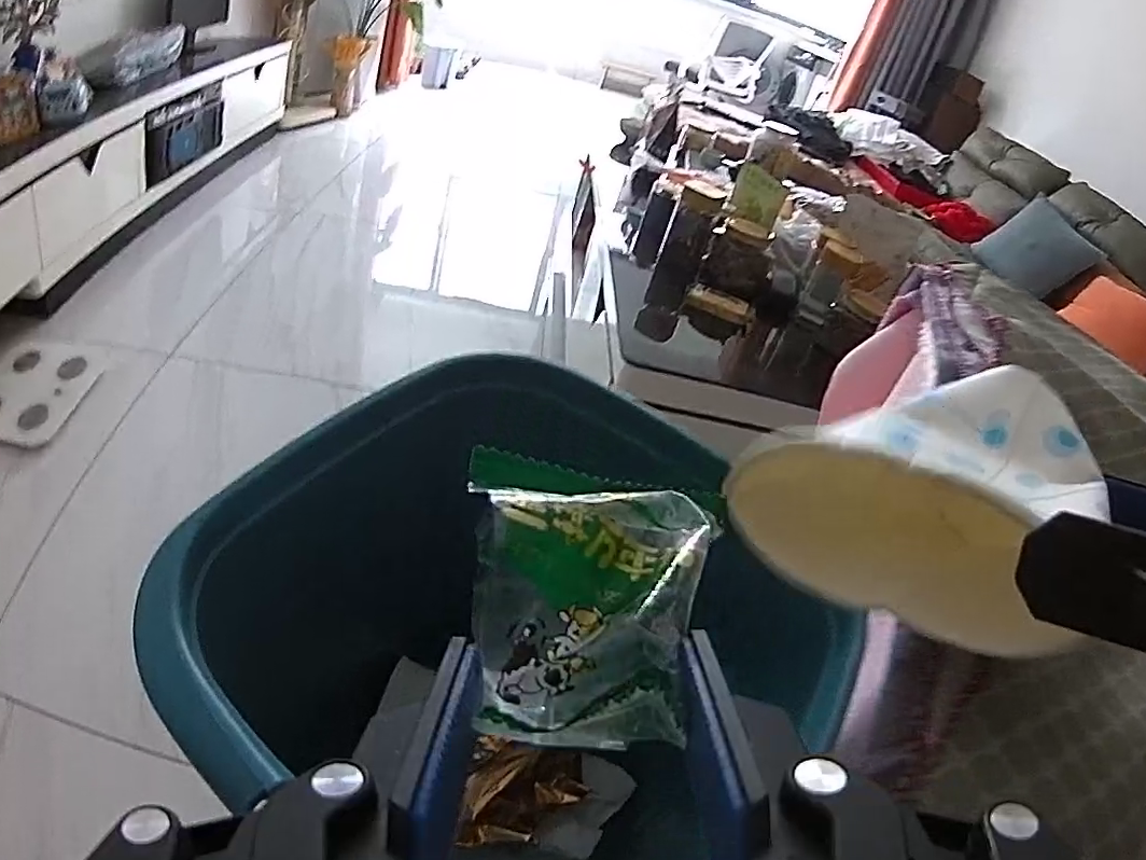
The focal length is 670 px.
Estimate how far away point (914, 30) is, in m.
2.616
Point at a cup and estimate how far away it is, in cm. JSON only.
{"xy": [904, 524], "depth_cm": 10.7}
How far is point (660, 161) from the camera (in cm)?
146.6
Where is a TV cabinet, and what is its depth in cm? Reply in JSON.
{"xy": [75, 191], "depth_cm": 110.0}
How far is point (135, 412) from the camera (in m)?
1.050
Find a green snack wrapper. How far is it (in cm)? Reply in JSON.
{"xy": [581, 611], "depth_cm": 12.6}
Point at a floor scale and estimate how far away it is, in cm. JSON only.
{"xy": [32, 406], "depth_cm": 96.5}
